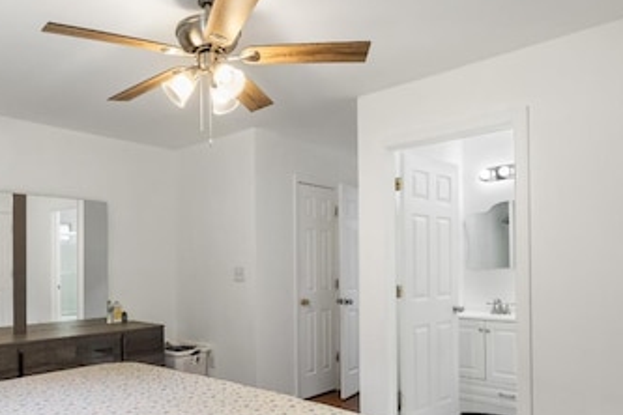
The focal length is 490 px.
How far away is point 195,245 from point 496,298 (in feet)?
8.66

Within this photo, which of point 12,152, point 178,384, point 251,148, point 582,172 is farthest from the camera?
point 251,148

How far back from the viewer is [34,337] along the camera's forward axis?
9.71ft

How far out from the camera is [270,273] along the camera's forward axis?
4019 mm

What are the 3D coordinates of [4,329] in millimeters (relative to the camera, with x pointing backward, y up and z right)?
(-3110, -871, -2205)

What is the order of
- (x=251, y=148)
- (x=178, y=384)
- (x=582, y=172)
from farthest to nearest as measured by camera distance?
(x=251, y=148)
(x=582, y=172)
(x=178, y=384)

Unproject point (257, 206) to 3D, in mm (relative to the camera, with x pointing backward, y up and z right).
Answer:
(-3957, -9, -467)

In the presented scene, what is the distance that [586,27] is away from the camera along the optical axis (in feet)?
8.95

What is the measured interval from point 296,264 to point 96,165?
1890mm

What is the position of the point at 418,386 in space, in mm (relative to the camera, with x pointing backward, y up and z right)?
(-3350, -1221, 691)

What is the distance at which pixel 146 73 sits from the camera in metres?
2.77

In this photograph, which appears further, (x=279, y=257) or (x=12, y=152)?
(x=279, y=257)

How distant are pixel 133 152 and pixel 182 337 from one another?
1.72 meters

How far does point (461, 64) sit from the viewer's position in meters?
3.05

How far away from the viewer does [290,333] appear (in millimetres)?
4142

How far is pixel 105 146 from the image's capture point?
156 inches

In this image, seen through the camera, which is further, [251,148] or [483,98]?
[251,148]

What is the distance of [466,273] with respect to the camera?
181 inches

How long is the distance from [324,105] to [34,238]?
7.62 feet

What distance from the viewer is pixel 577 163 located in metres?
2.73

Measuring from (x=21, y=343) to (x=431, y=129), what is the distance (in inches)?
112

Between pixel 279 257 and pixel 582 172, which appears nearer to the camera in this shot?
pixel 582 172

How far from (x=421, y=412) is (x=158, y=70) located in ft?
9.06
